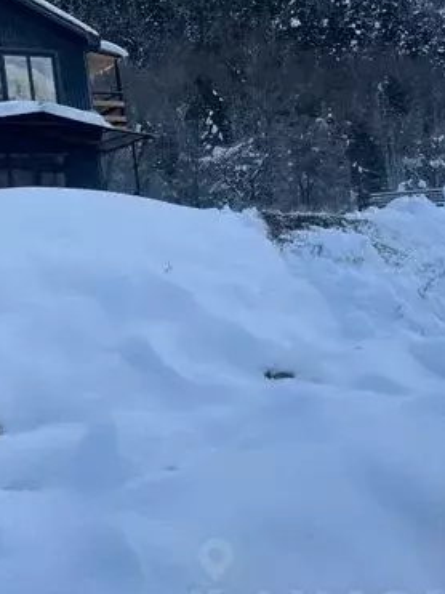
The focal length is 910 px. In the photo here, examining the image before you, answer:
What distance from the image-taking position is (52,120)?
1934 cm

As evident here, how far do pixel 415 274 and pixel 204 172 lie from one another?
30.7m

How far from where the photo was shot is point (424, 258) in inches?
448

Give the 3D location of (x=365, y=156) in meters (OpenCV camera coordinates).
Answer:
(6.78, -6.68, 43.26)

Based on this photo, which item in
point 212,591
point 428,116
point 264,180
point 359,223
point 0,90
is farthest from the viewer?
point 428,116

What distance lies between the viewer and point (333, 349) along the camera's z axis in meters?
8.40

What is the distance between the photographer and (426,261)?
36.8ft

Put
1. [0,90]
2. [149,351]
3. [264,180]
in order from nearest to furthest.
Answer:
[149,351]
[0,90]
[264,180]

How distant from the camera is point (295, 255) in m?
11.0

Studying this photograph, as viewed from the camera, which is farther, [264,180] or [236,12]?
[236,12]

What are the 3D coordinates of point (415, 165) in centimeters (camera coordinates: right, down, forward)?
(885, -606, 4222)

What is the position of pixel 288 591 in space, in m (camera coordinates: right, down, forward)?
(0.31, 1.40, 4.67)

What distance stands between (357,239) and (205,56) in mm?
40823

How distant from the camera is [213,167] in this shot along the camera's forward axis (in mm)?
40880

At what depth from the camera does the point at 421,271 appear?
35.5ft

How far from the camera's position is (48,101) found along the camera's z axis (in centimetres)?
2044

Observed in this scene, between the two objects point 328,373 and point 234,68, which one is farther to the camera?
point 234,68

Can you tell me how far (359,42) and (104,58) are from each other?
105 ft

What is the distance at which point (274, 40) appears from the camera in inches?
2014

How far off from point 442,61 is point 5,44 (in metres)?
36.3

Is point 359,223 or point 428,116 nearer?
point 359,223

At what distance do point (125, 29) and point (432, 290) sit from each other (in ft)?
146

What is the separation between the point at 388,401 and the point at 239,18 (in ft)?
159
